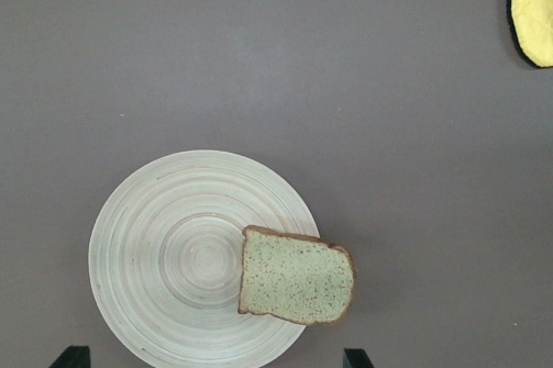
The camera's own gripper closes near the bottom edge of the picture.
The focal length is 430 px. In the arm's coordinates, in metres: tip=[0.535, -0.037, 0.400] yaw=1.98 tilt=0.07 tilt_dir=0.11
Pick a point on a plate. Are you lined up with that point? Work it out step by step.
Plate: at (165, 268)
Where the gripper would land: (243, 198)
Gap right in the image ≈ -0.106 m
Gap up in the image ≈ -0.094 m
Image right, in the arm's axes = (cos(yaw), sin(yaw)) = (cos(1.98), sin(1.98)) = (-0.398, 0.917)
Image up, in the arm's axes = (-sin(yaw), cos(yaw)) = (-0.917, -0.398)
Move = gap right · image right + gap up · image up = -0.106 · (-0.398, 0.917) + (-0.094) · (-0.917, -0.398) = (0.128, -0.060) m
Goal = tip + move = (0.535, -0.037) + (0.128, -0.060) = (0.663, -0.097) m
Length of the move = √(0.128² + (-0.060)²) = 0.141 m
Lined up (within 0.02 m)? 0.141 ≥ 0.02, so no
